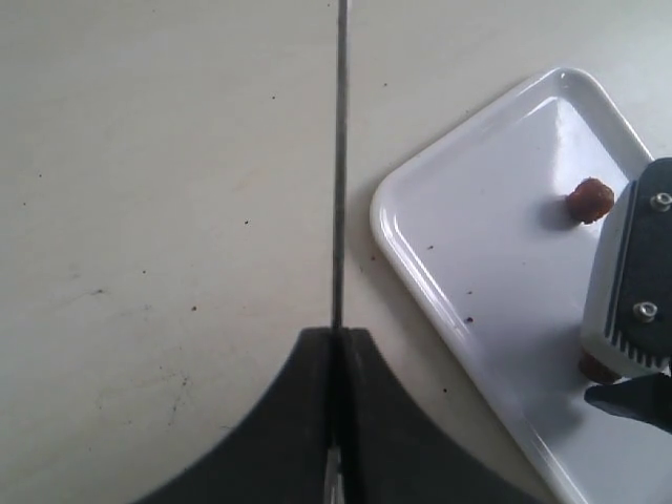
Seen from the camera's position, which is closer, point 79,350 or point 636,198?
point 636,198

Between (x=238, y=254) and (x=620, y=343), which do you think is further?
(x=238, y=254)

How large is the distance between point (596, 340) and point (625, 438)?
0.139 m

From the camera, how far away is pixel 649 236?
21.3cm

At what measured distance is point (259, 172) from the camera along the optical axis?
283 millimetres

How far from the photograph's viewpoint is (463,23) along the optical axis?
13.38 inches

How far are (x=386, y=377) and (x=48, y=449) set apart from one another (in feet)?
0.685

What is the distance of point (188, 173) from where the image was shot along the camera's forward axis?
10.73 inches

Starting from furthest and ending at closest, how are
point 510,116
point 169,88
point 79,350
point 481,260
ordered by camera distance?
1. point 510,116
2. point 481,260
3. point 169,88
4. point 79,350

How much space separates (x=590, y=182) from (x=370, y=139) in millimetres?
136

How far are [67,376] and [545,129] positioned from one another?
30.7cm

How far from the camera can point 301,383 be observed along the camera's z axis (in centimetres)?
8.9

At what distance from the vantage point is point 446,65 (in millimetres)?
329

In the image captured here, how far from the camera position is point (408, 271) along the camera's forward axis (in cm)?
28.6

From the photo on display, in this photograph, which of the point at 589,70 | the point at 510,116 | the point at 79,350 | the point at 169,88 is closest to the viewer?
the point at 79,350

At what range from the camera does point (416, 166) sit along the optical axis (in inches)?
11.93

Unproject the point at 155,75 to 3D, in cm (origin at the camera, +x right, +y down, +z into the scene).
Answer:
(-9.5, -8.2, 27.9)

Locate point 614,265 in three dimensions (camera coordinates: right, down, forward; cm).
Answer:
(11.7, 1.5, 21.6)

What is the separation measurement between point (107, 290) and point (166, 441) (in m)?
0.077

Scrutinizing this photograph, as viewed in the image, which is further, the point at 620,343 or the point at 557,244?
the point at 557,244

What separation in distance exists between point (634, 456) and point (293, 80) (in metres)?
0.298

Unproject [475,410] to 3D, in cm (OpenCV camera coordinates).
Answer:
(7.8, 10.0, 28.8)

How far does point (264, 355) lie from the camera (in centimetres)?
26.4
